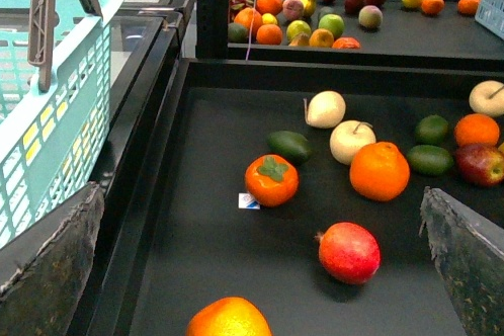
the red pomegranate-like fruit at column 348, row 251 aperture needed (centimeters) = 7.7
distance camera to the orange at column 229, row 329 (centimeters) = 42.2
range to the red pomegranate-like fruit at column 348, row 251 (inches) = 20.7
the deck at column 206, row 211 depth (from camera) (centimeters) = 66.8
